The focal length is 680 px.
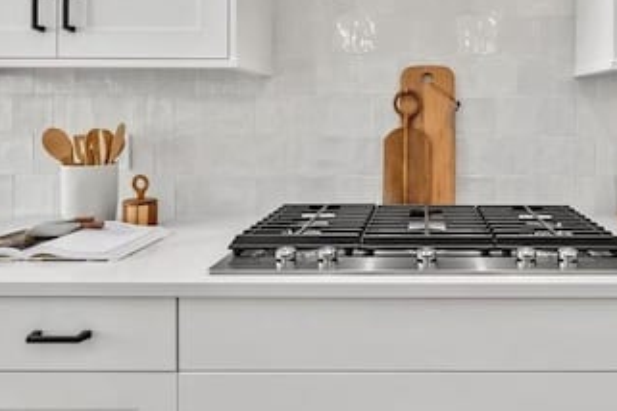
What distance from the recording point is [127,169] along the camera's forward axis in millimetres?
2178

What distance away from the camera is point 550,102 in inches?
77.2

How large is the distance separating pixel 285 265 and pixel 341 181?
27.7 inches

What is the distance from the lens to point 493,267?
1.36 m

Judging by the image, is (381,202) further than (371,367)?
Yes

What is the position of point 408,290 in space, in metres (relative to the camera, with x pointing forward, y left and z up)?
(1.34, -0.20, -0.16)

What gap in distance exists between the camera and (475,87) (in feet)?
6.54

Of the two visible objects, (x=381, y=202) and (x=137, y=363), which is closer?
(x=137, y=363)

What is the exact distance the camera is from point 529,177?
2002 mm

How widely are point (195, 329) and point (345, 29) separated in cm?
103

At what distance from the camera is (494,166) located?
2.01m

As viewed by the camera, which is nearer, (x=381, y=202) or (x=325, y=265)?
(x=325, y=265)

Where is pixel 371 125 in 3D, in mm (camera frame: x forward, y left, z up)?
(2059, -194, 242)

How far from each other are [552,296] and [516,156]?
791 millimetres

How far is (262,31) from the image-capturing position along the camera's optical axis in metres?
1.95

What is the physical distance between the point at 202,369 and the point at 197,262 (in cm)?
24

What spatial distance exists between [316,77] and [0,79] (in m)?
0.94

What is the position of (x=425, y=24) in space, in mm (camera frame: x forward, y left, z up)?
(1993, -351, 547)

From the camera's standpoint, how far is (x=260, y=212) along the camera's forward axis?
2133 millimetres

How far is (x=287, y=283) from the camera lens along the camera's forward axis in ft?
4.52

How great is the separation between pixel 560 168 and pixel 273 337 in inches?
41.9
